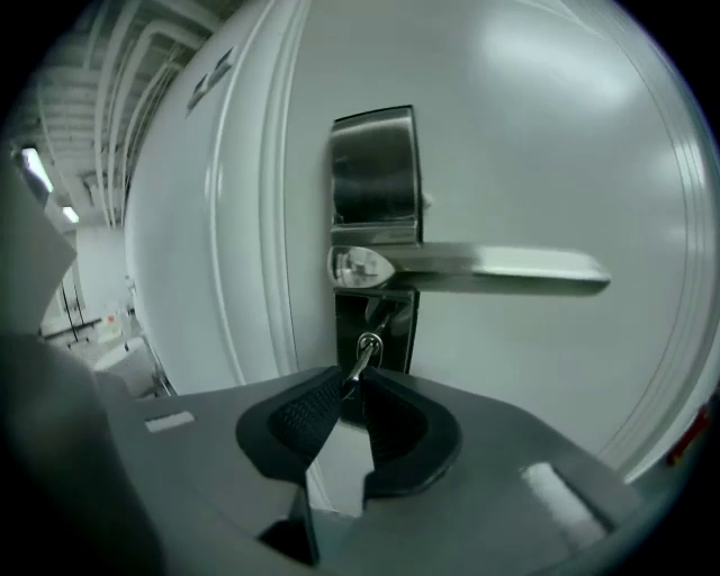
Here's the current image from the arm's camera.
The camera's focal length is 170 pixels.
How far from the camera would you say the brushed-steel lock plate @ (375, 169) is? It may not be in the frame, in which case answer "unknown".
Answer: 10.9 cm
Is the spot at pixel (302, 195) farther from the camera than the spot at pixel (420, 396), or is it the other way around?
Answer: the spot at pixel (302, 195)
